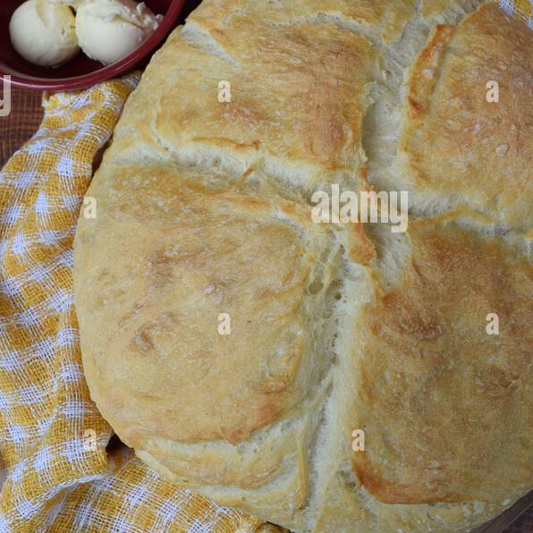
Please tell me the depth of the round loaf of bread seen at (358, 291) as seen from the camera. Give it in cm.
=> 46.4 cm.
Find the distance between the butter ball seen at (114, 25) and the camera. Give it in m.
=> 0.553 m.
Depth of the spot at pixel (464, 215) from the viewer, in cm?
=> 47.5 cm.
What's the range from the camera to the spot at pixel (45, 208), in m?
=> 0.545 m.
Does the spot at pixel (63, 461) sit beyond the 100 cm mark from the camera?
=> No.
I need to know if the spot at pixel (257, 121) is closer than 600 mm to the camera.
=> Yes.
